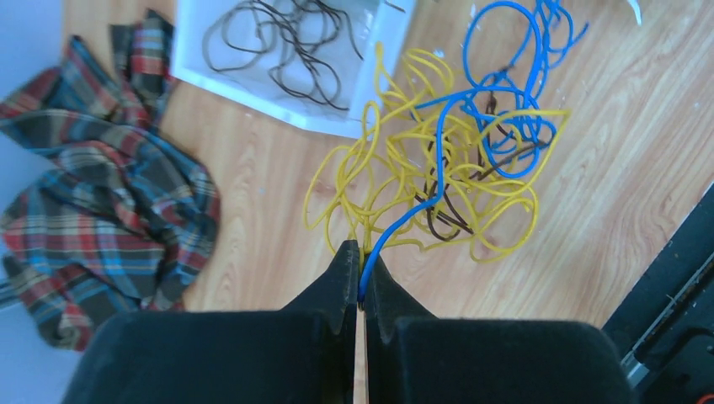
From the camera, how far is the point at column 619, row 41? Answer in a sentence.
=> It's about 26.0cm away.
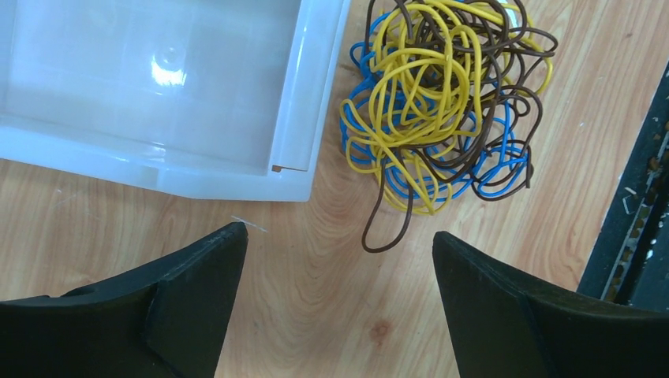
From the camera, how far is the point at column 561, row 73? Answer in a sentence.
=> It's about 20.4cm away.
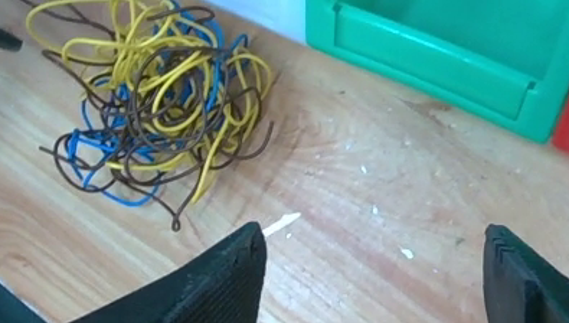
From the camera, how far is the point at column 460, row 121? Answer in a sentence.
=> It's about 29.1cm away.
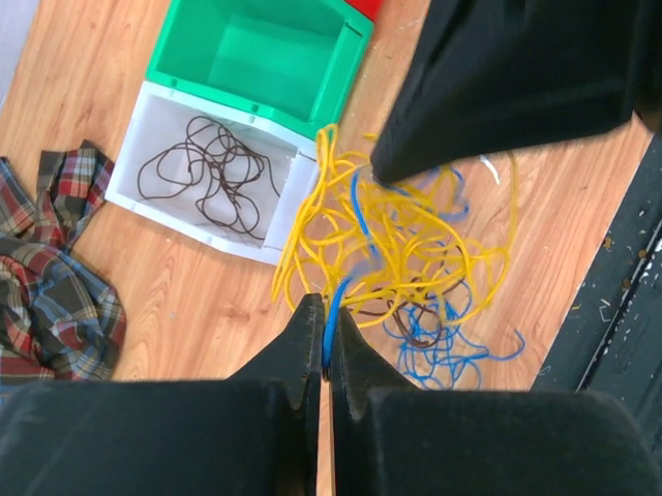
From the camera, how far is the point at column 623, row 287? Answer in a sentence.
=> It's about 37.9cm away.
